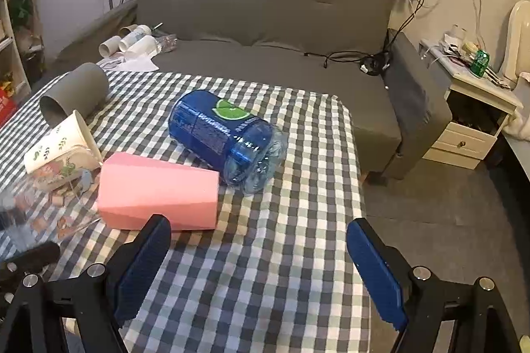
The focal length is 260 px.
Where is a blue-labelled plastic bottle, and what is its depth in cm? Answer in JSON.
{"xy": [242, 146], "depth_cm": 21.4}
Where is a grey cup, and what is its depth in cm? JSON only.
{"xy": [83, 88], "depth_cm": 28.3}
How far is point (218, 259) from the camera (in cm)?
19.9
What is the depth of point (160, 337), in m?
0.143
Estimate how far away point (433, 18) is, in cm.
88.9
